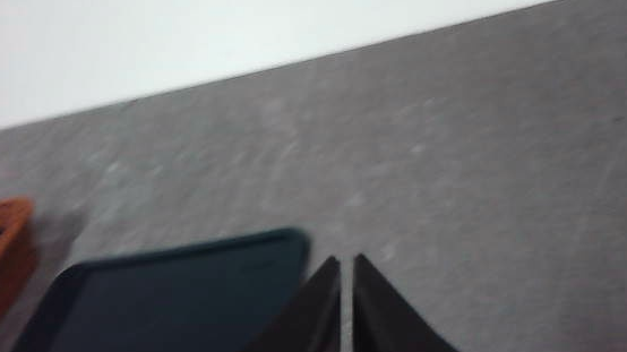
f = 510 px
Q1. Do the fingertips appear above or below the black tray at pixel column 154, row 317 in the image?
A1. The fingertips appear above the black tray at pixel column 154, row 317 in the image.

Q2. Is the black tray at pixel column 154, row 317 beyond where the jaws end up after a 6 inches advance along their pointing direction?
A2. Yes

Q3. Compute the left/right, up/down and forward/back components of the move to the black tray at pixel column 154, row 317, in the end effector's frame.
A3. In the end effector's frame, the offset from the fingertips to the black tray at pixel column 154, row 317 is 6.4 inches left, 8.7 inches down and 10.0 inches forward.

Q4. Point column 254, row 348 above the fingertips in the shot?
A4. No.

